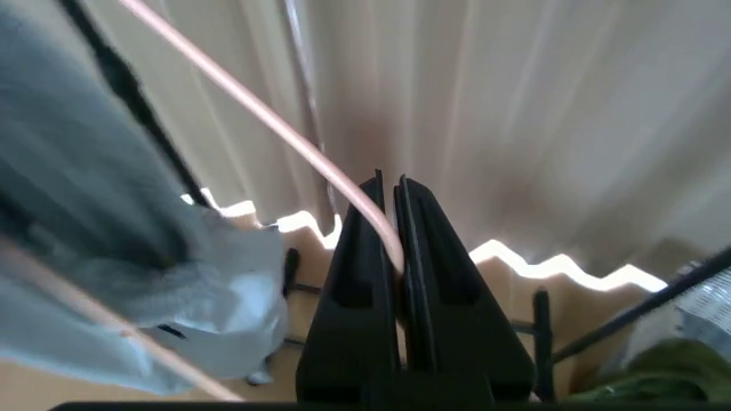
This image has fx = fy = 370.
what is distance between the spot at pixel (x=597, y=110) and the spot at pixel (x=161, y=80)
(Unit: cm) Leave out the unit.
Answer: 75.0
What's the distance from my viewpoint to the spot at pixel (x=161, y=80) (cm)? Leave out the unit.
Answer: 65.2
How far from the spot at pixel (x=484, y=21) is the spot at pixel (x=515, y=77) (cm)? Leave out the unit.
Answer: 11.0
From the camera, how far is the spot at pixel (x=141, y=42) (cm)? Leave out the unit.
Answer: 59.5
